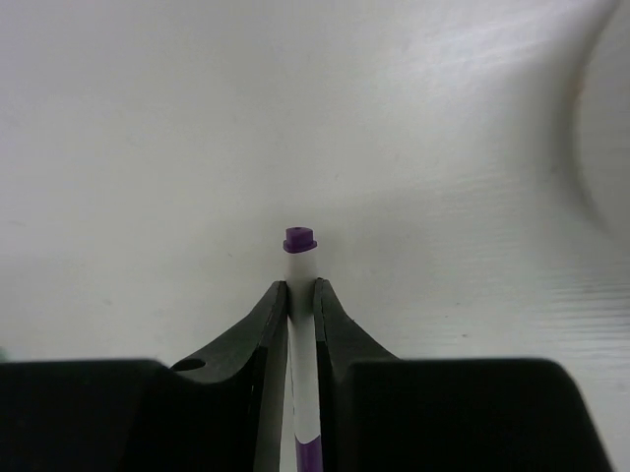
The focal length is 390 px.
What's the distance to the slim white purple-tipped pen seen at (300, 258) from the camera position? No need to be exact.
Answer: About 14 cm.
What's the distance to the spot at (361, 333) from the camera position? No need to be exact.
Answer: About 9 cm.
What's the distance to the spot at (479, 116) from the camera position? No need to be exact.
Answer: About 17 cm.
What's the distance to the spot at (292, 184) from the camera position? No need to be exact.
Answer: About 20 cm.
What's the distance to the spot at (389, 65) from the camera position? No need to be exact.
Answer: About 18 cm.
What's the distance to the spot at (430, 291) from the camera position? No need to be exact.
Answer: About 20 cm.
